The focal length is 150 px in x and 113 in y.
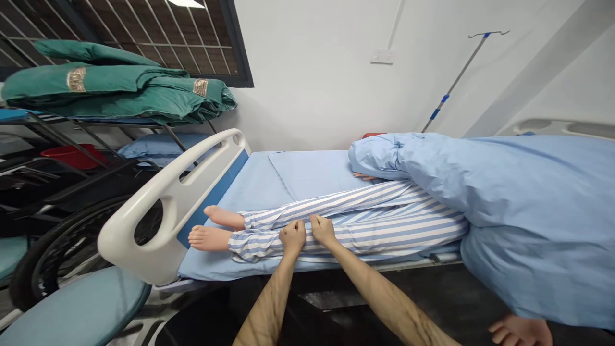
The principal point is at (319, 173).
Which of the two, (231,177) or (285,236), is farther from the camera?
(231,177)

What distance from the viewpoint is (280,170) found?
0.882 m

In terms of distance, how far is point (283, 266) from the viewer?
1.164 feet

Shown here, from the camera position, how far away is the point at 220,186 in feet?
2.236

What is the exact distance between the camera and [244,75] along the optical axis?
110.1 centimetres

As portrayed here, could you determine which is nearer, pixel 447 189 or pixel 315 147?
pixel 447 189

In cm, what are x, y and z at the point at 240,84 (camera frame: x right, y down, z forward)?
(-59.3, -88.9, 112.9)

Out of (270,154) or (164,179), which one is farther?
(270,154)

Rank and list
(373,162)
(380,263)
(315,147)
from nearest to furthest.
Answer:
(380,263) < (373,162) < (315,147)

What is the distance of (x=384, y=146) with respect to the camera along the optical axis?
0.711 metres

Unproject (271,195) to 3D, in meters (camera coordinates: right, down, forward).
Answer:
(-0.226, 0.138, 0.709)

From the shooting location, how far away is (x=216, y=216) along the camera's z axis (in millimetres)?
442

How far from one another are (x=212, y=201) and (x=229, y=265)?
0.323 metres

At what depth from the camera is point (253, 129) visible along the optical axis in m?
1.448

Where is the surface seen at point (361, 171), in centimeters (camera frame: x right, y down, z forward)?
(23.5, -1.8, 83.0)

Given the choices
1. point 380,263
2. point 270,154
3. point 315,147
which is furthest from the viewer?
point 315,147

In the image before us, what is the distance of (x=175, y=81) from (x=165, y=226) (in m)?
1.028

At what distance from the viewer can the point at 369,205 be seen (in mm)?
608

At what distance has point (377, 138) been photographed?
0.760 meters

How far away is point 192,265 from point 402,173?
34.36 inches

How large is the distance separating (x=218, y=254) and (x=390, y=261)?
567 mm

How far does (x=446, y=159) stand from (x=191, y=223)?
2.956 ft

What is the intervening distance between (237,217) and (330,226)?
308mm
